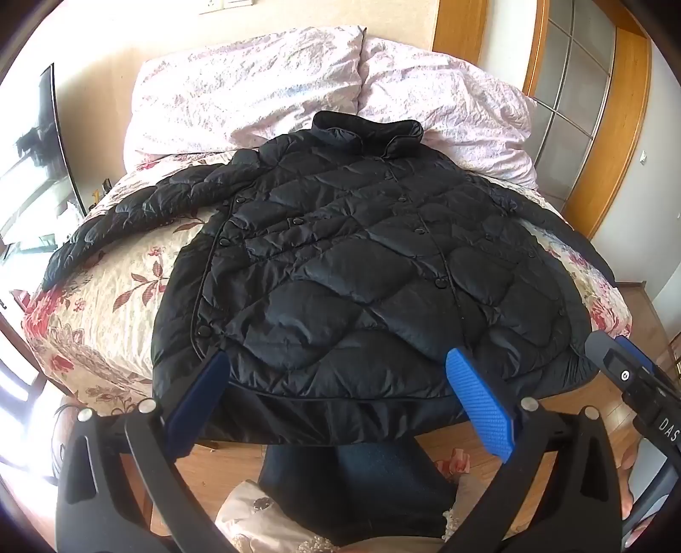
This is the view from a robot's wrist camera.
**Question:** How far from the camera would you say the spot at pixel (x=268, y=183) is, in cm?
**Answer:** About 36.7 cm from the camera.

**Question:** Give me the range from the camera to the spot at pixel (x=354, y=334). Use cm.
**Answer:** Maybe 19.6 cm.

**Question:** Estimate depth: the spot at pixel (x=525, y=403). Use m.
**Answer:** About 0.064 m.

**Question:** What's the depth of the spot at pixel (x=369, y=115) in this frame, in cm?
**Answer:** It's 52.9 cm away.

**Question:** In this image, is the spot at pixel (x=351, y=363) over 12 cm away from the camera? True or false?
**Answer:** true

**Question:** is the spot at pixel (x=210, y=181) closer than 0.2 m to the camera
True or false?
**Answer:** false

